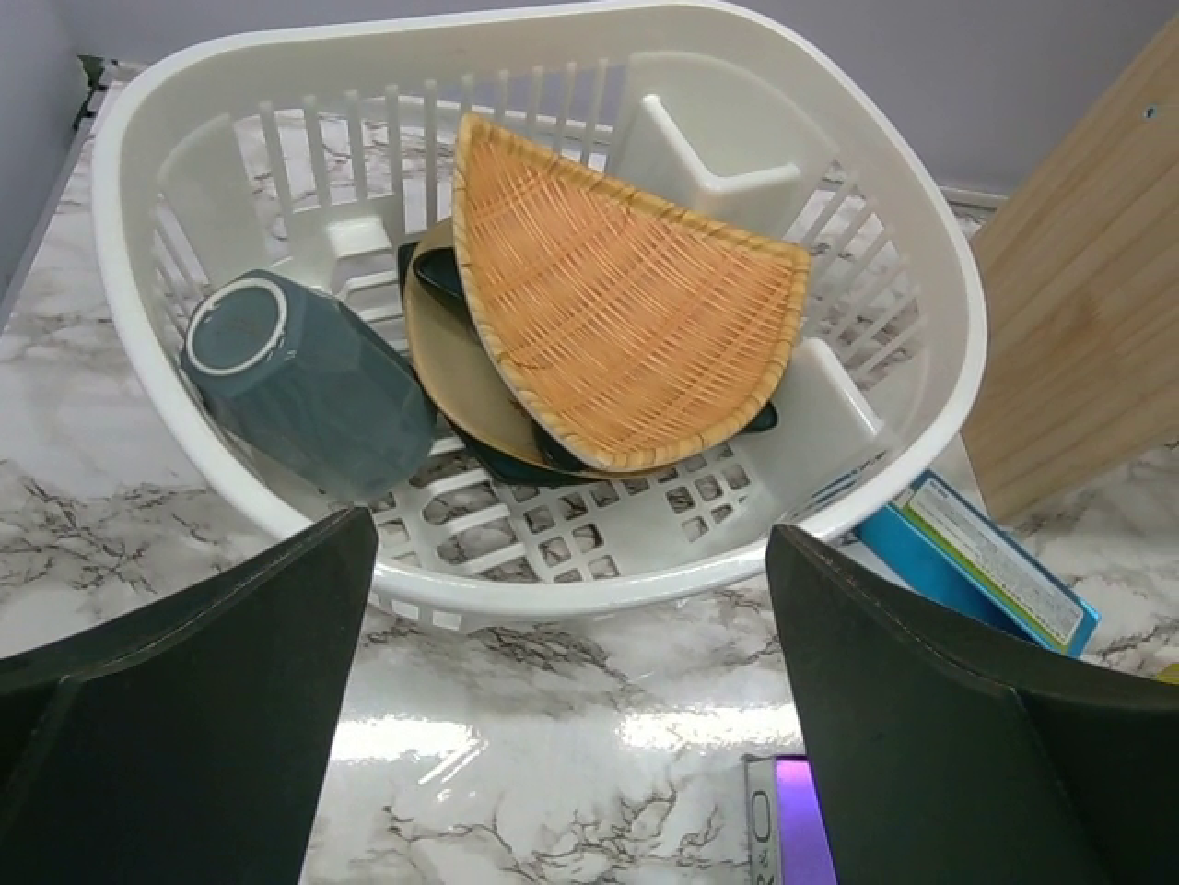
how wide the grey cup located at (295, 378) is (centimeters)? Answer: 7.5 centimeters
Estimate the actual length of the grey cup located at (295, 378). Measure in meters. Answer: 0.125 meters
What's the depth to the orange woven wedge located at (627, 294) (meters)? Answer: 0.440 meters
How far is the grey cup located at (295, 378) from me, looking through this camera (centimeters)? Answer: 29.7 centimeters
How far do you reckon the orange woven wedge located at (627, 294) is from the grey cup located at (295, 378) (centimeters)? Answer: 21.3 centimeters
